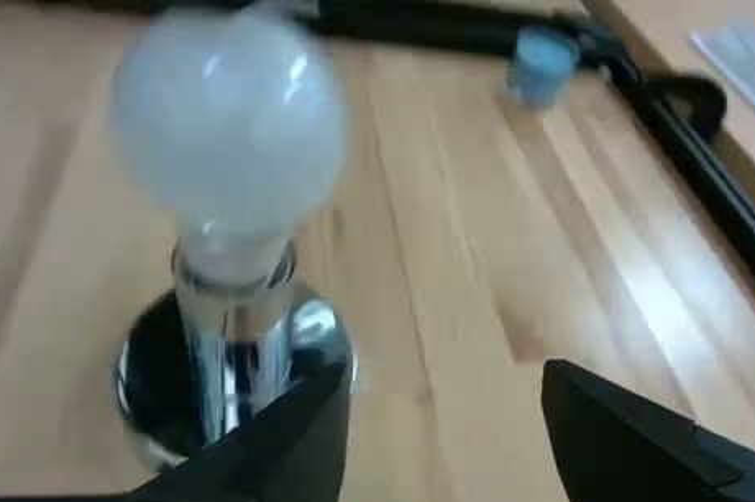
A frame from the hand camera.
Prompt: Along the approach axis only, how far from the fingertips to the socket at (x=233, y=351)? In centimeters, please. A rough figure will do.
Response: That'd be 8 cm.

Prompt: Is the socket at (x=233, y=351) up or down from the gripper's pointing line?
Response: To aim directly at the socket at (x=233, y=351), the end effector must shift, in its own frame, down.

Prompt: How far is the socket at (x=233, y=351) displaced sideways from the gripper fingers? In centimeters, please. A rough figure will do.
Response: 7 cm to the left to line up with the socket at (x=233, y=351).

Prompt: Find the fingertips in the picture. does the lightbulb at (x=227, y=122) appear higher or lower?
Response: In the picture, the lightbulb at (x=227, y=122) appears higher than the fingertips.

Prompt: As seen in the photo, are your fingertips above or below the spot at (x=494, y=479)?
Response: The fingertips appear above the spot at (x=494, y=479) in the photo.

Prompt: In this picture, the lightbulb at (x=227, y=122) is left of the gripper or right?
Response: Going by the photo, left.

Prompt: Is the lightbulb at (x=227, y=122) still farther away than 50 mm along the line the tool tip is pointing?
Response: Nope.

